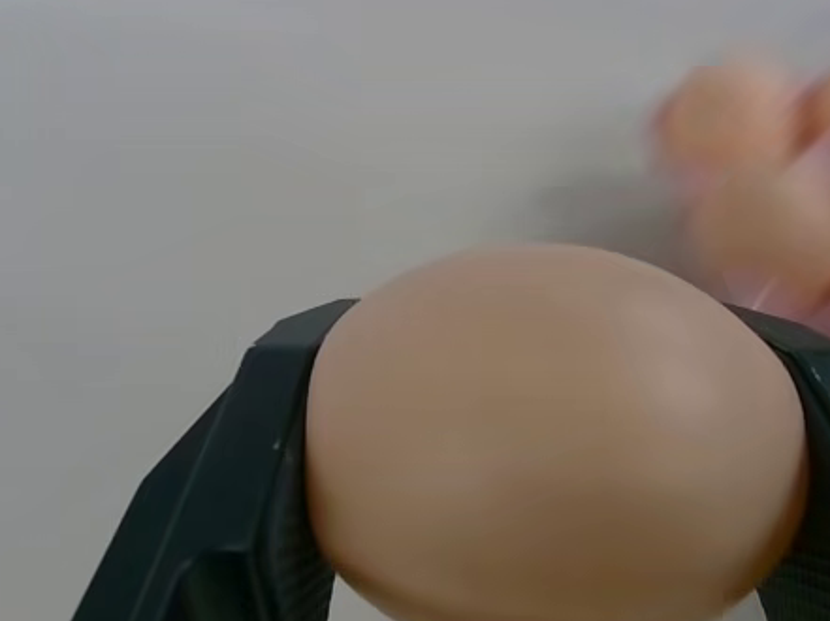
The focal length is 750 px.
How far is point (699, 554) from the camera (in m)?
0.062
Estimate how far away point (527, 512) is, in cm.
6.1
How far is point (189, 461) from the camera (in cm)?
6.5
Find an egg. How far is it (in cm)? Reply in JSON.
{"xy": [554, 445], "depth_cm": 6.3}
